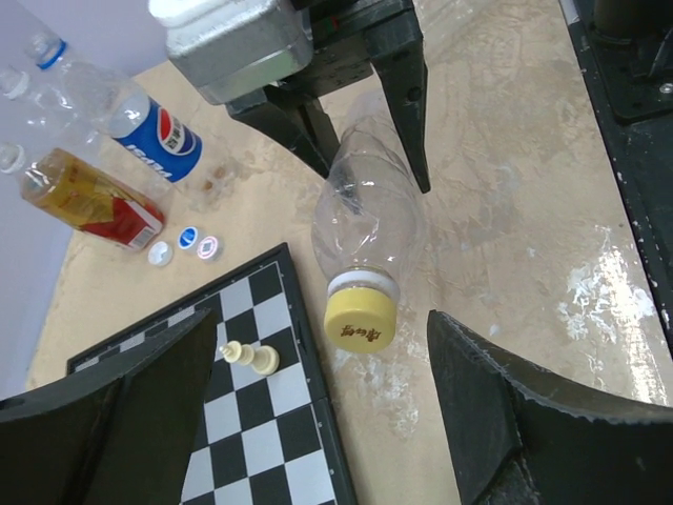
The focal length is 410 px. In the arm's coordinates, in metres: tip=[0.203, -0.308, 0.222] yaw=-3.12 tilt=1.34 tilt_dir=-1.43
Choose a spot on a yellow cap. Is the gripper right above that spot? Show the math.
Yellow cap: pixel (361, 316)
Spot straight below the gripper: (341, 335)
Error right in the image ≈ 0.010 m
Error up in the image ≈ 0.005 m
Image right, in the arm's axes = (cos(yaw), sin(yaw)) = (cos(-3.12), sin(-3.12)) = (-1.000, -0.022)
Image up, in the arm's axes = (-sin(yaw), cos(yaw)) = (0.022, -1.000)
Move = error right × image right + error up × image up = 0.010 × (-1.000, -0.022) + 0.005 × (0.022, -1.000) = (-0.010, -0.005) m
Goal = tip + move = (0.203, -0.308) + (-0.010, -0.005) = (0.193, -0.313) m
Distance to move = √((-0.010)² + (-0.005)²) = 0.011 m
Lined up (within 0.02 m)? 0.011 < 0.02, so yes
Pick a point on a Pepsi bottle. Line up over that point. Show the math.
Pepsi bottle: pixel (106, 97)
Spot straight below the gripper: (341, 335)
Error right in the image ≈ -0.241 m
Error up in the image ≈ 0.252 m
Image right, in the arm's axes = (cos(yaw), sin(yaw)) = (cos(-3.12), sin(-3.12)) = (-1.000, -0.022)
Image up, in the arm's axes = (-sin(yaw), cos(yaw)) = (0.022, -1.000)
Move = error right × image right + error up × image up = -0.241 × (-1.000, -0.022) + 0.252 × (0.022, -1.000) = (0.247, -0.247) m
Goal = tip + move = (0.203, -0.308) + (0.247, -0.247) = (0.450, -0.555) m
Distance to move = √(0.247² + (-0.247)²) = 0.349 m
Lined up before moving (within 0.02 m)? 0.349 ≥ 0.02, so no
